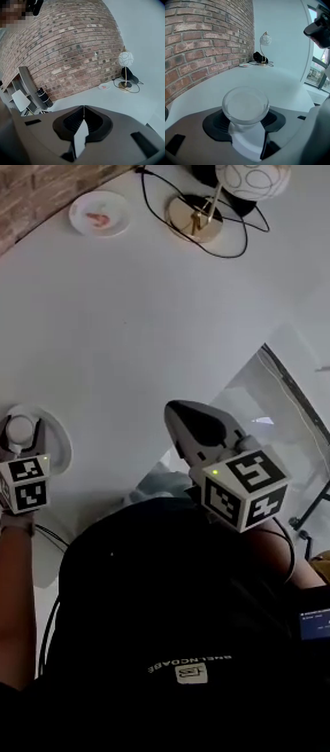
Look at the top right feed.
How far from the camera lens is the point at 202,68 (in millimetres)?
225

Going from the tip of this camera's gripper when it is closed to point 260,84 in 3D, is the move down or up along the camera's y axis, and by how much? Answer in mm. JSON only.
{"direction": "up", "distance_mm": 42}

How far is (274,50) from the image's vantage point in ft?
2.367

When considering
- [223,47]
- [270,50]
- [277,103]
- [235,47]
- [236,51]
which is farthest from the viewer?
[270,50]

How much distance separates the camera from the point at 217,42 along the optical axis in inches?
9.78

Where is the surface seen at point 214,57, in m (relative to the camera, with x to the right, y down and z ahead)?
(-0.227, -0.178, 0.275)

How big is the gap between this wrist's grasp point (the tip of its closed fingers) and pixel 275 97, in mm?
115

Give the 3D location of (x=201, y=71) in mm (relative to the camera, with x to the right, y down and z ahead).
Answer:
(-278, -70, 222)

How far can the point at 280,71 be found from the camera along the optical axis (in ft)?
1.390

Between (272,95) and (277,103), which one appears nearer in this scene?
(277,103)

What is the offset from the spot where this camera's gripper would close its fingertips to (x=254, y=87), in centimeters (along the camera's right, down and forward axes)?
(2.8, -3.1, 10.6)

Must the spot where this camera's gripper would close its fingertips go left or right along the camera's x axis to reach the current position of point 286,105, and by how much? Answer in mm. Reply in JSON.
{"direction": "right", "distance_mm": 133}

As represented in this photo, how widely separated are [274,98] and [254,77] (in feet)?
0.563

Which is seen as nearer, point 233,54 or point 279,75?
point 279,75

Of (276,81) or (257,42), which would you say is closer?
(276,81)

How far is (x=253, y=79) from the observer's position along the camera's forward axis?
10.84 inches

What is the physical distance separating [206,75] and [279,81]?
18.16 inches

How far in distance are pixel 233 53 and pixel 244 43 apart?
252 mm

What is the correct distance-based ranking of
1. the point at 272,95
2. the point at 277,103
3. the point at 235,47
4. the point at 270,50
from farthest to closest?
1. the point at 270,50
2. the point at 235,47
3. the point at 272,95
4. the point at 277,103

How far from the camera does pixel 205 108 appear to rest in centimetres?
11.4

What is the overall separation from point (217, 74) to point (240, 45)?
0.436 meters

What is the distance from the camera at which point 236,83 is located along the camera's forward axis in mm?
241

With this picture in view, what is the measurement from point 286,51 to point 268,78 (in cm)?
81.7

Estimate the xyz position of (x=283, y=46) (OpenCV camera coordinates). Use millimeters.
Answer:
(631, -607, 617)

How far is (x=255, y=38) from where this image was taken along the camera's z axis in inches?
29.23

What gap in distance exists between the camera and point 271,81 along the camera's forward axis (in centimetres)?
26.4

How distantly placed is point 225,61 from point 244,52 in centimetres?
34.9
